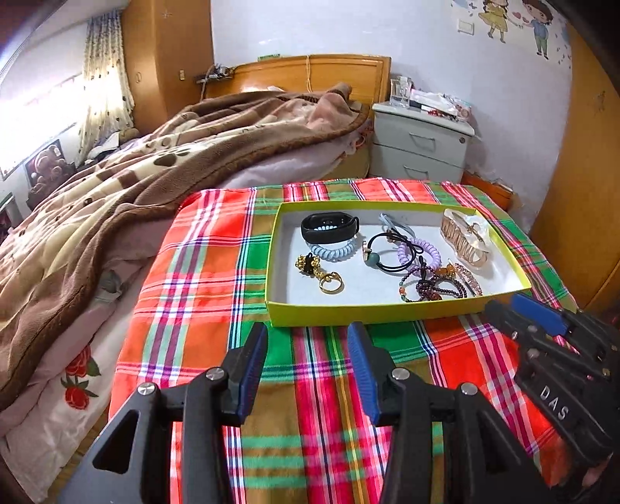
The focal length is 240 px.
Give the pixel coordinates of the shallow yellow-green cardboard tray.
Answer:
[391, 314]

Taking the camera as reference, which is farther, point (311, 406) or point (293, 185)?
point (293, 185)

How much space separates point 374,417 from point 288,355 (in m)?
0.122

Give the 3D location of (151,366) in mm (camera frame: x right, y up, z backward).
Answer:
(-134, -86, -161)

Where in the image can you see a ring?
(319, 273)

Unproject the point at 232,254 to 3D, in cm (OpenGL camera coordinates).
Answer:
(-8.4, 1.4, -26.2)

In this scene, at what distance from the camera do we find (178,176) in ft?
1.393

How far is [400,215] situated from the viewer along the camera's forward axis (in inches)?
11.26

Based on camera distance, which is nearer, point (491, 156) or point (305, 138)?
point (305, 138)

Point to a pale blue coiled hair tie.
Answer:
[332, 251]

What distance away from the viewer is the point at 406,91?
69.2 cm

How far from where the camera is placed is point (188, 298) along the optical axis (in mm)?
217

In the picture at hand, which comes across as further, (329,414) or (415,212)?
(415,212)

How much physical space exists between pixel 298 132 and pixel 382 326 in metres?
0.601

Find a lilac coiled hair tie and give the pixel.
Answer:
(420, 254)

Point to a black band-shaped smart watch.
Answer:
(330,226)

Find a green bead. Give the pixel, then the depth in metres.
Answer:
(371,258), 0.234 metres

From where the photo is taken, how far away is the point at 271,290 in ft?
0.654

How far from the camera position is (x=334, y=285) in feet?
0.737

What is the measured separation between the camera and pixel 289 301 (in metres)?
0.213

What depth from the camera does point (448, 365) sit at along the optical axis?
161 millimetres

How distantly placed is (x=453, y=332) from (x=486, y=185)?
1.073 m

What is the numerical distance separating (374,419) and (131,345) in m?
0.221
